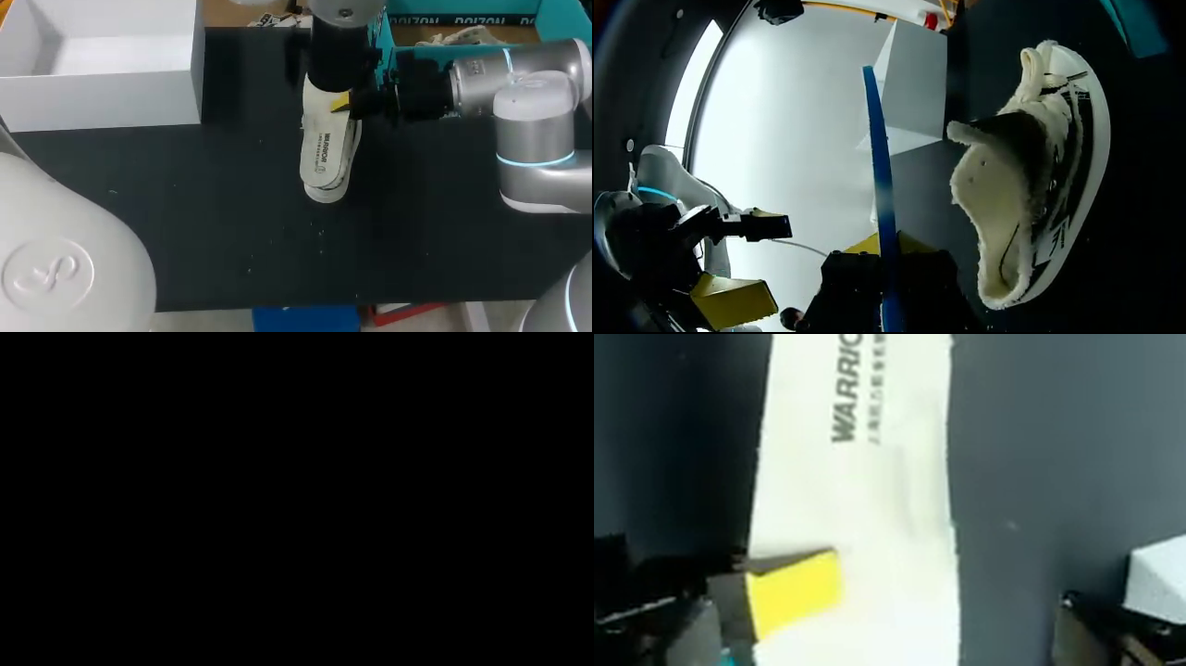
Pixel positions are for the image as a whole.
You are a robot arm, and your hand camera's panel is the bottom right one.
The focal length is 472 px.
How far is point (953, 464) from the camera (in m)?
0.34
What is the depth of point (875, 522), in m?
0.17
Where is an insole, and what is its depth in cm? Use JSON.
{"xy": [853, 448], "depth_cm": 16.9}
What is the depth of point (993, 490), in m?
0.35
